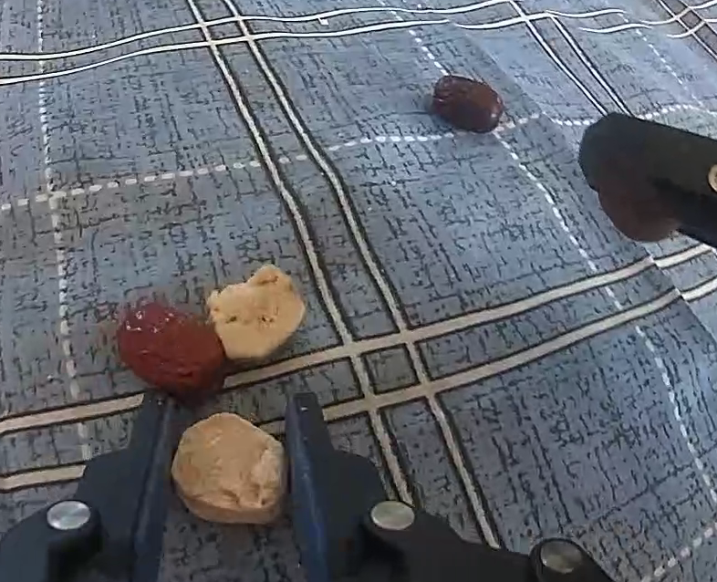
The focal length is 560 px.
[request] If you stretched a string from the spot at pixel [235, 346] straight to the spot at pixel [456, 383], how long would it be (millimeters)? Digits only.
[reply] 56
[request] If you stretched a string from the spot at pixel [119, 12] straight to the spot at pixel [40, 398], how long would it be (millimeters)? Digits only.
[reply] 175
[request] If you stretched a string from the spot at pixel [394, 319] straight to the spot at pixel [36, 181], how long would it be (millimeters)? Digits only.
[reply] 114
[request] Distance to the spot at pixel [36, 181] exceeds distance to the spot at pixel [21, 572] by how much (millimeters)? Digits only.
[reply] 92
[request] Is the spot at pixel [456, 383] in front of the spot at pixel [40, 398], as seen from the camera? Yes or no?
[reply] No
[request] distance camera the spot at pixel [119, 12]
Report lengths in millimeters. Digits only.
[reply] 206
